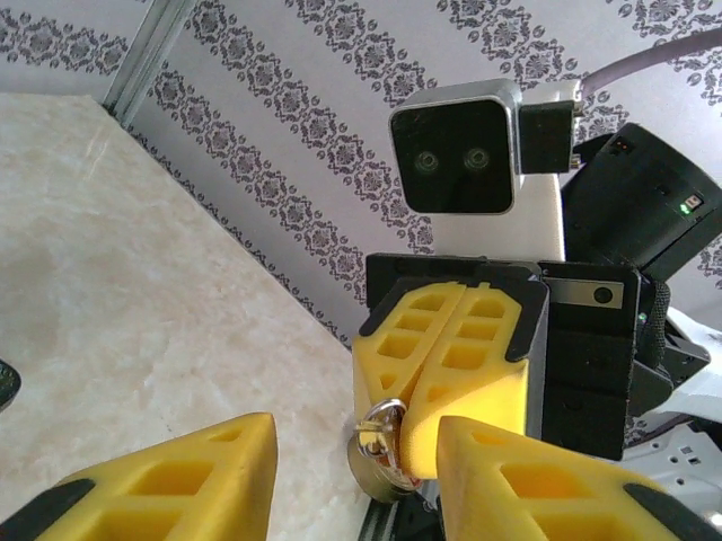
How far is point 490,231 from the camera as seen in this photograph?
0.573 feet

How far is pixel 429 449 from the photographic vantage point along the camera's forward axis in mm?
107

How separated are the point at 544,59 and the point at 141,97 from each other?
25.46 inches

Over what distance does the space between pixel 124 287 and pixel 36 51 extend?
36.9 cm

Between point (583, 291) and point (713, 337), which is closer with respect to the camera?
point (583, 291)

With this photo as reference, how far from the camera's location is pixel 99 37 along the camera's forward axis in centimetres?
65.1

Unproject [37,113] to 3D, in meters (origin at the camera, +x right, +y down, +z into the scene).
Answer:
(-0.429, -0.219, 0.596)

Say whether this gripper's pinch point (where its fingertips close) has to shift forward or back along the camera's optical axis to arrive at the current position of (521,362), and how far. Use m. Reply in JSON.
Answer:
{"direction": "forward", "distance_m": 0.020}

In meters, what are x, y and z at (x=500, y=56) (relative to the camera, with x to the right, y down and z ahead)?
(0.197, -0.292, 0.590)

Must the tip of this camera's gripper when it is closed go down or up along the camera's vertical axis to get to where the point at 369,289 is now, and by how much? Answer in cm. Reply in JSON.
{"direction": "up", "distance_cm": 2.8}

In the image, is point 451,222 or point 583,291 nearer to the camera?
point 583,291

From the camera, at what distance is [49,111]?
2.023 feet

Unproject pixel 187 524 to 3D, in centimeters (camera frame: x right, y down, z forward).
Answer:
(-2.1, 3.1, 5.5)

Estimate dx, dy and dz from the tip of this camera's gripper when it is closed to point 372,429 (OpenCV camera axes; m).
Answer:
(0.004, 0.004, 0.015)

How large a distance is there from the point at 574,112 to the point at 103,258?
514 mm

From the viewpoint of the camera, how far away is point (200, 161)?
2.543 feet

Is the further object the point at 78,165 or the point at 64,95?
the point at 64,95

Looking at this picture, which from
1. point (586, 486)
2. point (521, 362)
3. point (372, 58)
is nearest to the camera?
point (586, 486)

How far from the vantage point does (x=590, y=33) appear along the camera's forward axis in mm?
551

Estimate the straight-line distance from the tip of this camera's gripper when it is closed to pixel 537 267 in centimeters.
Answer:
9.5

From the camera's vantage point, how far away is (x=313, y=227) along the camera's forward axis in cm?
75.0

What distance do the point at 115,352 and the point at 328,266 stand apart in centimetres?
39.0

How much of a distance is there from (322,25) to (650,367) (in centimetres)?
62.1

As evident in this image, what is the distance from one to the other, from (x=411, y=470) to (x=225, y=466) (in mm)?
54

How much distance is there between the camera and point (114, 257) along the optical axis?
0.52 m

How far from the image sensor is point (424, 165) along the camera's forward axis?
0.526 feet

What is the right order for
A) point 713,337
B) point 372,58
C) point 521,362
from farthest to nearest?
point 372,58 → point 713,337 → point 521,362
